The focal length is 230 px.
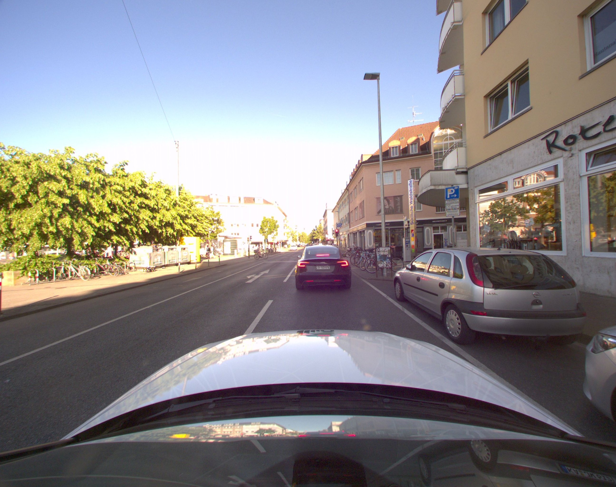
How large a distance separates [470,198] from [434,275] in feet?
24.4

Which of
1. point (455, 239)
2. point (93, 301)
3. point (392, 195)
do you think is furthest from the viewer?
point (392, 195)

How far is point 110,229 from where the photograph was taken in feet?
45.0

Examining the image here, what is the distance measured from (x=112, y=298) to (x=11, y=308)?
2.21 metres

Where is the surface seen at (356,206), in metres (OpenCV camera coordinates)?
(6.63, -5.20, 34.57)

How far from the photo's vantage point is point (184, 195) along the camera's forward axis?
20.7 meters

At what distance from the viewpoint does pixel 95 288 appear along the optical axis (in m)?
9.48

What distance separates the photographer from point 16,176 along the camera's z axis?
9.90 metres

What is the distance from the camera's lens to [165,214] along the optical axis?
17.4m

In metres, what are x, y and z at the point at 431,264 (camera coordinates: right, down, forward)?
(2.32, 0.43, 4.50)

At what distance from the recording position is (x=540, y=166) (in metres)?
6.75

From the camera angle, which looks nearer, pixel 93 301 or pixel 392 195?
pixel 93 301

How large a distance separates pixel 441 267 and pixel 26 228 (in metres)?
15.7

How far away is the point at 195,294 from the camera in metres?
7.44

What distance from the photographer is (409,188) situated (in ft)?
60.2

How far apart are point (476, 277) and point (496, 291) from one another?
284 mm

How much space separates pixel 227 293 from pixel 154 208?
13983 millimetres

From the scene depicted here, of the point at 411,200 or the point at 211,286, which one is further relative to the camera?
the point at 411,200

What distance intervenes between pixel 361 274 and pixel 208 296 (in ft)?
22.0

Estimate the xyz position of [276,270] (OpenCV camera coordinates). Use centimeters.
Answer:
(-213, 165, 1378)

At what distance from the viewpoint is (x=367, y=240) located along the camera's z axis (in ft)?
93.6

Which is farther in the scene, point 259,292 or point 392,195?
point 392,195

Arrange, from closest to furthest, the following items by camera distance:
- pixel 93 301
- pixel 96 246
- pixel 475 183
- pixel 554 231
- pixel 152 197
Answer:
pixel 554 231
pixel 93 301
pixel 475 183
pixel 96 246
pixel 152 197
